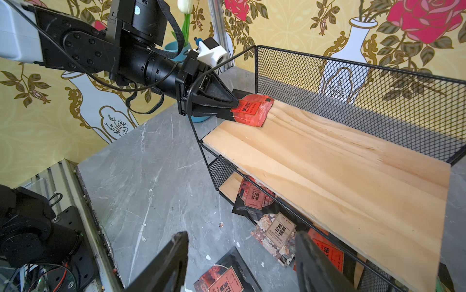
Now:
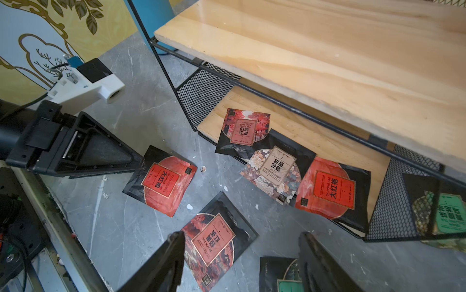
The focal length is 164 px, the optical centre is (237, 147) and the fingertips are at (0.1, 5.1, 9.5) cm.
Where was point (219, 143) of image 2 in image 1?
[235, 204]
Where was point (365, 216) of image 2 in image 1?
[352, 286]
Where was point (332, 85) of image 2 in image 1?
[307, 196]
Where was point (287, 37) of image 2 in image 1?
[284, 154]
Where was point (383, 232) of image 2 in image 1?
out of view
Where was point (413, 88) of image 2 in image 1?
[355, 205]
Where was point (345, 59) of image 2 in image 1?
[317, 177]
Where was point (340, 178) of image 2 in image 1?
[332, 248]
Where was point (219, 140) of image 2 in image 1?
[236, 202]
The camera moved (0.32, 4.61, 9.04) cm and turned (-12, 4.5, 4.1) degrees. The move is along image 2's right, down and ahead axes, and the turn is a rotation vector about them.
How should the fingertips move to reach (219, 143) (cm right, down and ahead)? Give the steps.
Same point in image 1: (235, 204)
Lens distortion: small, but non-square pixels can throw off triangulation
Depth: about 27.6 cm
Right of the camera: about -3.1 cm
Down from the camera: about -0.5 cm
Offset = (right, down, depth) - fingertips = (-3.1, -0.5, 27.6) - (0.1, 5.1, 9.5) = (-3.2, -5.6, 18.1) cm
If I closed now, would that point be between the fingertips? no
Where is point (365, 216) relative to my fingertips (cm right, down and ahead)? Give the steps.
Same point in image 1: (352, 286)
Lens distortion: small
Corrected for the turn = (352, 286) rotated by (12, -4.5, -4.1) degrees = (328, 224)
Parallax in x = 328 - 365 = -37 px
Pixels from centre = 328 - 237 = 91 px
Depth = (focal length * move right - pixels from centre * move ahead) / parallax = (164 * 0.32 - 91 * 9.04) / (-37) = (52.48 - 822.64) / (-37) = -770.16 / (-37) = 20.8 cm
Right of the camera: about 16.2 cm
Down from the camera: about 8.2 cm
Offset = (right, down, depth) - fingertips = (16.2, 8.2, 20.8) - (0.1, 5.1, 9.5) = (16.1, 3.1, 11.3) cm
If I closed now, would that point be between the fingertips? no
